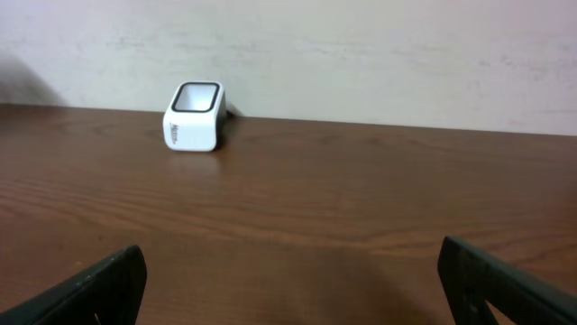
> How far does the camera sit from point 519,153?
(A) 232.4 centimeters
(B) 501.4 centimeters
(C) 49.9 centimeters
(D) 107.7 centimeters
C
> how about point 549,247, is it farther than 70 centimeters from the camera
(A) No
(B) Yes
A
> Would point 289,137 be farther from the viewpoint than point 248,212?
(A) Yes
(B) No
A
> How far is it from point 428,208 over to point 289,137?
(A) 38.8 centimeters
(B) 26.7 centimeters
B
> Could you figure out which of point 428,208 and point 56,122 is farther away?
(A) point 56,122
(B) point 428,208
A
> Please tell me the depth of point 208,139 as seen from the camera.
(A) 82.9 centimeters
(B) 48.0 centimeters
B
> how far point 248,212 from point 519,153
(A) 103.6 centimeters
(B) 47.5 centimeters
B
